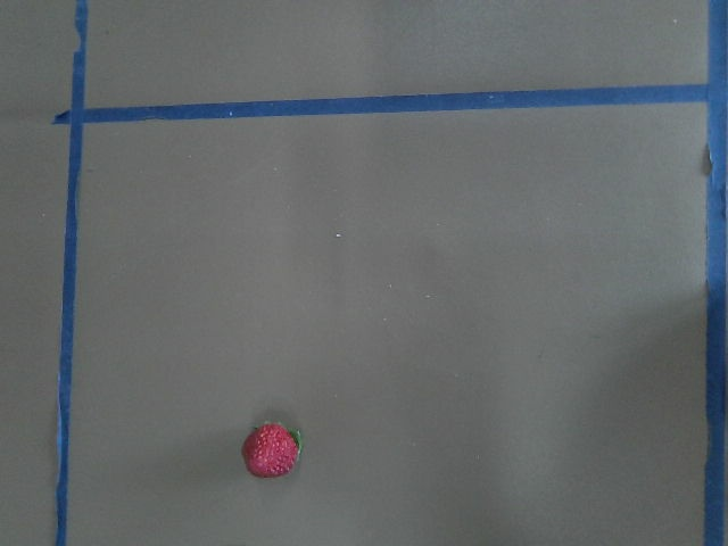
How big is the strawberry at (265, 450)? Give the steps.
Real size ~ 3.4 cm
Edge pixels: (241, 450), (299, 450)
Size in pixels = 299 - 241 = 58 px
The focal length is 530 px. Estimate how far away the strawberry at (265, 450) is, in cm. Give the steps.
Depth = focal length * real size / size in pixels = 530 * 3.4 / 58 = 31.1 cm
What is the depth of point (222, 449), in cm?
33.5
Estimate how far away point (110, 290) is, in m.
0.35
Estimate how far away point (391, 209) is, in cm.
32.0
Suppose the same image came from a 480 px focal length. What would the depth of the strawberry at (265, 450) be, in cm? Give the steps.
Depth = focal length * real size / size in pixels = 480 * 3.4 / 58 = 28.1 cm
